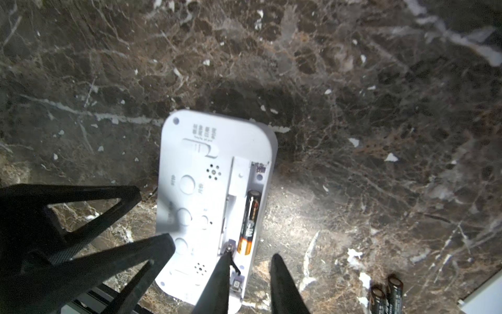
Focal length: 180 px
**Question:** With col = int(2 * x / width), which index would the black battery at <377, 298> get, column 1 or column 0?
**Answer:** column 1

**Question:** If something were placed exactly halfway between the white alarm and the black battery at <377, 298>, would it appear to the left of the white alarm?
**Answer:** no

